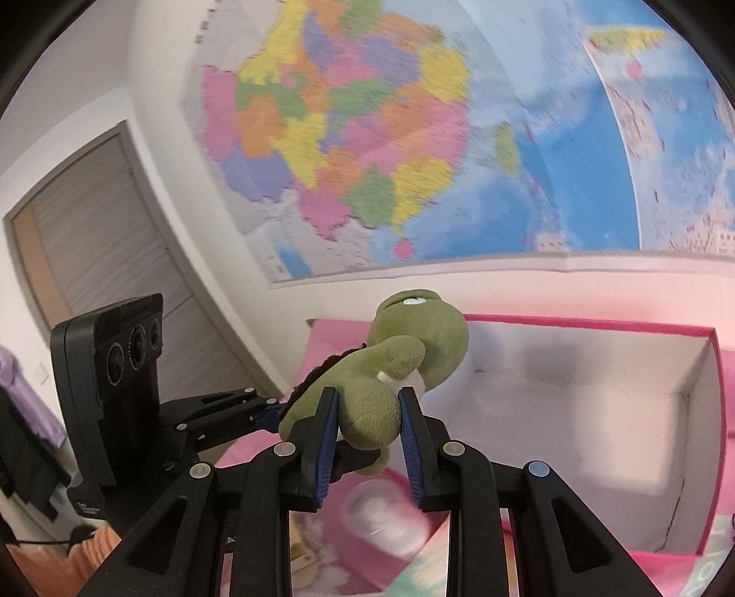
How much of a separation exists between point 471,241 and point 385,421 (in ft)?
0.77

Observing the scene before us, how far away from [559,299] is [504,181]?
129 millimetres

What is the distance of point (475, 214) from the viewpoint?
24.8 cm

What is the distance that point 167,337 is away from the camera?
1.13 m

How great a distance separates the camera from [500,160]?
19.6 centimetres

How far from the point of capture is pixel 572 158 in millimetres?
151

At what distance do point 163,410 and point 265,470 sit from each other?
103 mm

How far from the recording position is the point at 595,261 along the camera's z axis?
0.618 feet

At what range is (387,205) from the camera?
314 millimetres

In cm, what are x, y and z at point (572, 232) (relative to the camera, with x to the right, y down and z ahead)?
(17.6, -7.7, 19.0)

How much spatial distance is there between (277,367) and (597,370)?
139.7cm

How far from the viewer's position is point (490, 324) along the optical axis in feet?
0.87

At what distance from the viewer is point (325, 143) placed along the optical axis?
12.05 inches

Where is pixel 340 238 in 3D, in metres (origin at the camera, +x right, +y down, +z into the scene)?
(-0.043, -0.123, 0.412)

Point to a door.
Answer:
[115, 239]

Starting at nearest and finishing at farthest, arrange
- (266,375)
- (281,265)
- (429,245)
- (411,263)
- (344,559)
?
(344,559)
(429,245)
(411,263)
(281,265)
(266,375)

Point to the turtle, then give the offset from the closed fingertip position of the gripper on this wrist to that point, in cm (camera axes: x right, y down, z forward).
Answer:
(391, 368), offset (0.8, -1.8, -1.7)

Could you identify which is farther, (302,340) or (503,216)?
(302,340)

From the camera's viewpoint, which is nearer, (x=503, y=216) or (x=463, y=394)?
(x=503, y=216)

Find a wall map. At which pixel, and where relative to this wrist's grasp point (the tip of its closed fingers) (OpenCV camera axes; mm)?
[414,138], offset (43, -215, 105)
